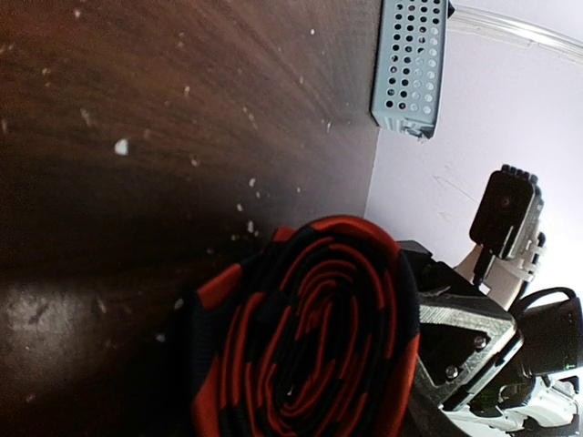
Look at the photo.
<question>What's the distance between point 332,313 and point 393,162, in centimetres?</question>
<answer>54 cm</answer>
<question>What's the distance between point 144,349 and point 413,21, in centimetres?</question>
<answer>41 cm</answer>
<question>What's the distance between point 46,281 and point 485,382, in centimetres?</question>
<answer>19 cm</answer>
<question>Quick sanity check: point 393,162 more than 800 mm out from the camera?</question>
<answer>No</answer>
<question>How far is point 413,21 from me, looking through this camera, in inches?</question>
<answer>12 in</answer>
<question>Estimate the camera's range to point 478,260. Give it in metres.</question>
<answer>0.17 m</answer>
